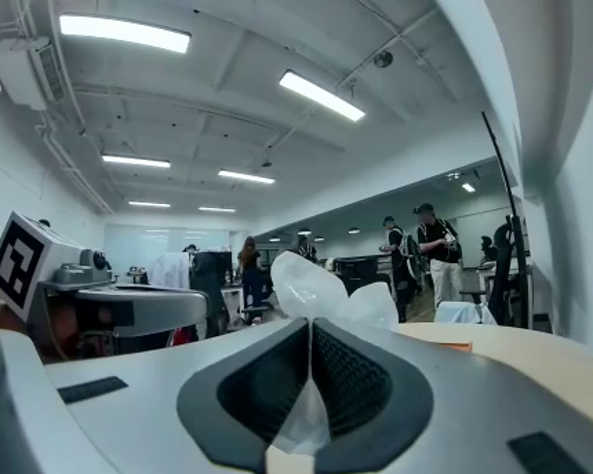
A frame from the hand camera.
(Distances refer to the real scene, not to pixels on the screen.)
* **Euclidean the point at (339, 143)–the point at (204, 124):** 2.68 m
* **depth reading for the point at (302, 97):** 2.67 m
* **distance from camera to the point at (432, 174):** 2.68 m
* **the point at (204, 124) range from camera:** 3.37 m
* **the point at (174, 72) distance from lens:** 2.02 m
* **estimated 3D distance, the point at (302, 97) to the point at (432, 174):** 2.31 m
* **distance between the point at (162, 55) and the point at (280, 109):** 1.85 m
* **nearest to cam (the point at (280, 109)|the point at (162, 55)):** the point at (162, 55)
